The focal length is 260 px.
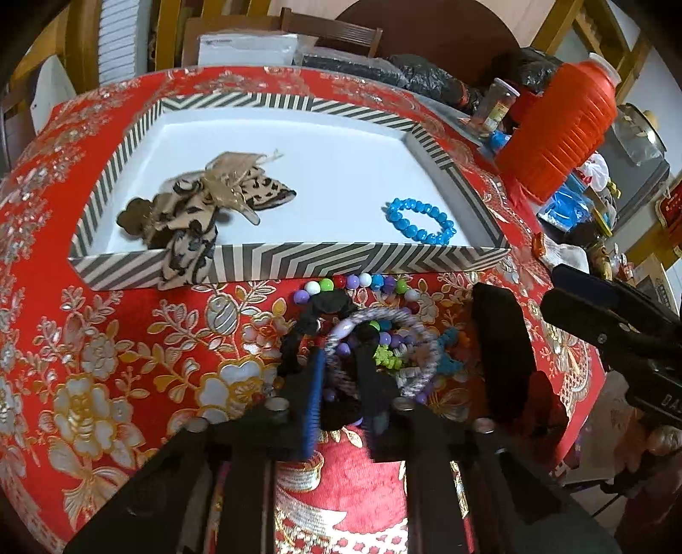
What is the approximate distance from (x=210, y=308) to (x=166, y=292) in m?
0.031

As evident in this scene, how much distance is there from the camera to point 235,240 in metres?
0.162

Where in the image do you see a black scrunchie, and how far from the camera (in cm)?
(328,305), 13.4 cm

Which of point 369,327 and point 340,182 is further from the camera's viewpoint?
point 340,182

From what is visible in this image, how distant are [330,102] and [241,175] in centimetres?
19.2

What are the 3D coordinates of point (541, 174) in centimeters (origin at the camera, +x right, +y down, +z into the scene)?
(32.0, -17.8, 30.1)

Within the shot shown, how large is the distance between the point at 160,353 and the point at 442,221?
0.824 feet

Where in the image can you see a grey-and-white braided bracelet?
(422, 337)

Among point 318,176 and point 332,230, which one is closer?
point 332,230

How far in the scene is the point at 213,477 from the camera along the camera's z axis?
0.050 meters

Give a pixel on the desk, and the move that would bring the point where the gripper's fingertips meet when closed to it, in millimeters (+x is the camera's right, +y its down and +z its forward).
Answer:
(127, 341), offset (-121, -4, -21)

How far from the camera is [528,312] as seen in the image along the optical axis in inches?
8.77

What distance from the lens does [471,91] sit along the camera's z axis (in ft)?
2.420

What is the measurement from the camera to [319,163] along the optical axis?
9.13 inches

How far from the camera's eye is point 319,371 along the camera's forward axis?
3.90 inches

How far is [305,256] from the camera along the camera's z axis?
13.9 centimetres

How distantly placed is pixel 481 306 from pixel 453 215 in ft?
0.390

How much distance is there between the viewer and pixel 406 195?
0.808 ft

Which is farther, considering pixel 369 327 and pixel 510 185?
pixel 510 185

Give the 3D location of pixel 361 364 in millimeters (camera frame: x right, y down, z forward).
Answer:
(8, 32, 104)
